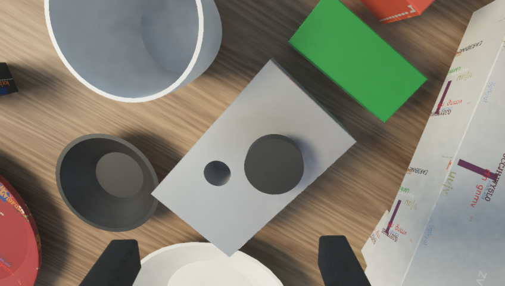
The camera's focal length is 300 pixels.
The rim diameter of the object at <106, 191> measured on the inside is 7.4 centimetres.
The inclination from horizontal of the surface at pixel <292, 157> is 0 deg.
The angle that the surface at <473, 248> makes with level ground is 17 deg.
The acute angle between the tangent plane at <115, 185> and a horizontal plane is 0 deg.
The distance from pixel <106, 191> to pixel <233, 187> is 12.5 centimetres.
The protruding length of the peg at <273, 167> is 1.0 centimetres.
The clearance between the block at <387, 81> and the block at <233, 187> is 1.4 centimetres.
